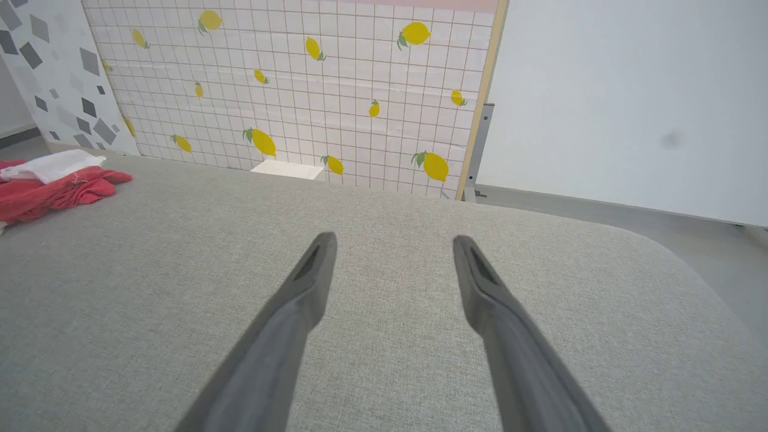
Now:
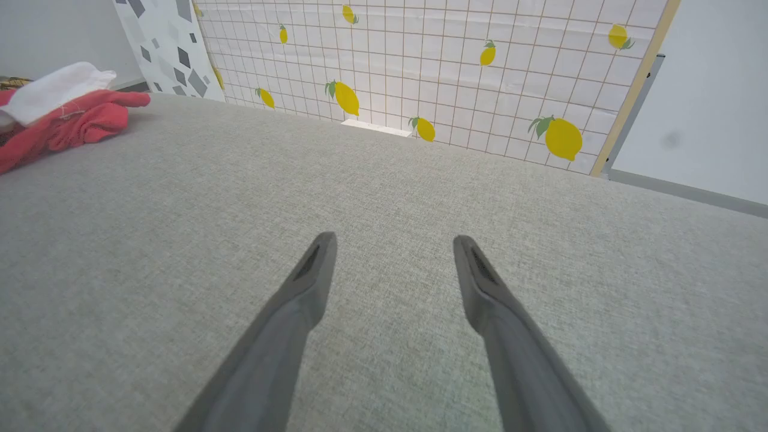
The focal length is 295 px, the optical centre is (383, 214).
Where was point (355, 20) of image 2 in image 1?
[266, 81]
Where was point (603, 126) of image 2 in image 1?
[459, 156]
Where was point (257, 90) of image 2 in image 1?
[172, 136]
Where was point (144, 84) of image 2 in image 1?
[34, 131]
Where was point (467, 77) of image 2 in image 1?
[361, 125]
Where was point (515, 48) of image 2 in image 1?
[392, 105]
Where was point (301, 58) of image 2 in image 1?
[218, 109]
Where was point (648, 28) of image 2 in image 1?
[474, 92]
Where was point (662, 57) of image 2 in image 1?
[492, 106]
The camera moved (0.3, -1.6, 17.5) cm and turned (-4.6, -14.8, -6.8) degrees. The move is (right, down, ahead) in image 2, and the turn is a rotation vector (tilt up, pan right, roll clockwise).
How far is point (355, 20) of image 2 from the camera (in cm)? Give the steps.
Same point in image 1: (266, 81)
Lens distortion: small
Without the rotation = (266, 81) rotated by (4.6, 14.8, 6.8) degrees = (362, 52)
Parallax in y = 52 - 20 = 32 px
Pixels from centre = 52 - 214 = -162 px
Depth = (focal length * move down - pixels from centre * move ahead) / parallax = (295 * (-1.6) - (-162) * 17.5) / 32 = (-472 - (-2835)) / 32 = 2363 / 32 = 73.8 cm
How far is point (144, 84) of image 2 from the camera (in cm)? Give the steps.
Same point in image 1: (34, 131)
Lens distortion: too large to triangulate
Estimated depth: about 156.3 cm
